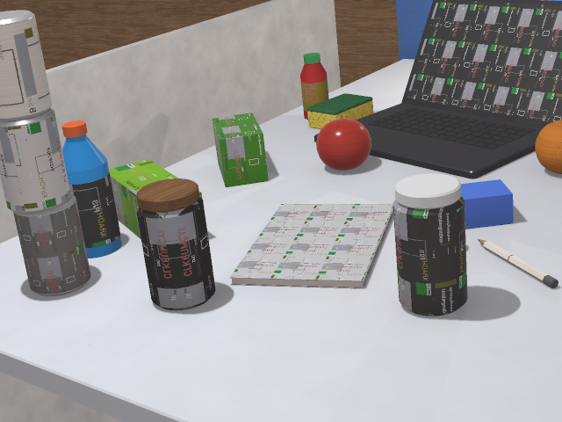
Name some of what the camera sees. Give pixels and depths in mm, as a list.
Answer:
- jar (430, 243): 948 mm
- laptop (476, 88): 1606 mm

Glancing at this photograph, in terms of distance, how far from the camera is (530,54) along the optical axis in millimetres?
1544

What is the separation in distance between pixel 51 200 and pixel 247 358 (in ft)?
1.014

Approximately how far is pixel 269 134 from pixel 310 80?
0.412 ft

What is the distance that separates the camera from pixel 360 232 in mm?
1185

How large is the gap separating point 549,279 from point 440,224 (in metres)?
0.161

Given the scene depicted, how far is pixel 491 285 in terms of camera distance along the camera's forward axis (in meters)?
1.037

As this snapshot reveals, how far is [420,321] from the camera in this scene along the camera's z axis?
38.49 inches

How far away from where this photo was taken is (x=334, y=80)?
2224 mm

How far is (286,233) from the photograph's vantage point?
1207 millimetres

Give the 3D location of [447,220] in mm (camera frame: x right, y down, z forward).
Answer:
(167, 9, 941)

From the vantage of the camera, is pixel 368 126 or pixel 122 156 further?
pixel 122 156

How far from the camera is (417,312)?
0.984 m

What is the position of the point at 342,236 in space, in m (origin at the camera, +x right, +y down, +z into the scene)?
(0.078, 0.031, 1.180)

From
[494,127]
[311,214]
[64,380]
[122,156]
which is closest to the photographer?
[64,380]

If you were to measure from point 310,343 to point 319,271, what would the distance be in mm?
149

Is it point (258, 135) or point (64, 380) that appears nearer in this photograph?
point (64, 380)

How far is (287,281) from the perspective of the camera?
108.5 centimetres
